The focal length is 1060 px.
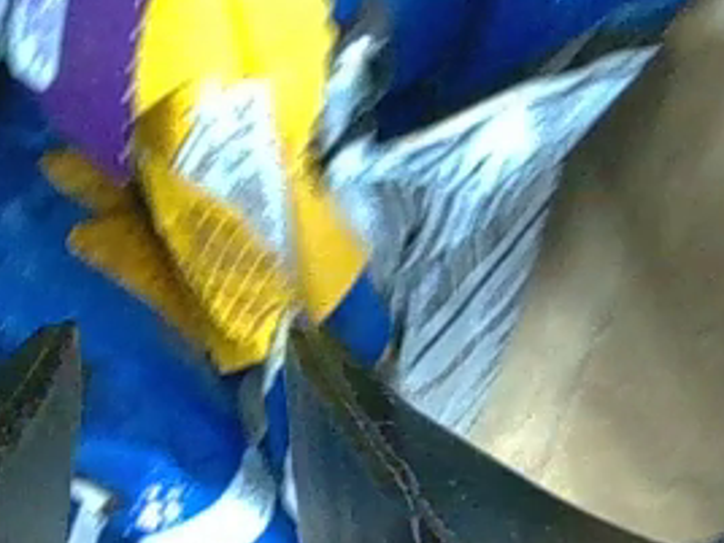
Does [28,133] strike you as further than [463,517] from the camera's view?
Yes

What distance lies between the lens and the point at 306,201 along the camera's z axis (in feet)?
0.40

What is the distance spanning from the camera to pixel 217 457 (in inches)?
7.47

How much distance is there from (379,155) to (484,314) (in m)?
0.03

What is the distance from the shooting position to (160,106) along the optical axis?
0.13m

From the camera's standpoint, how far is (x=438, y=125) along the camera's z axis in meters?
0.11

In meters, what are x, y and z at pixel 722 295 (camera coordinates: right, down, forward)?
(0.042, 0.003, 0.134)

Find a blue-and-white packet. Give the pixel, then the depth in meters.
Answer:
[125,466], 0.179 meters

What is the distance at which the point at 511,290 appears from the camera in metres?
0.14

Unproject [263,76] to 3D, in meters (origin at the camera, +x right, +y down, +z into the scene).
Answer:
(-0.011, -0.022, 0.117)

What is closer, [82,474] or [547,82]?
[547,82]

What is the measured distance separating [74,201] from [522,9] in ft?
0.32

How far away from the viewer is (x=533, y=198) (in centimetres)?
12.5

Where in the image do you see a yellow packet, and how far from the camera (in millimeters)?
[230, 101], 121 millimeters

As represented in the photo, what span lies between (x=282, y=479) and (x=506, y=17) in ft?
0.37

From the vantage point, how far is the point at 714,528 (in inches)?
5.53

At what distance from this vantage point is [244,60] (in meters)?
0.12

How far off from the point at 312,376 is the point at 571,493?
5.7cm
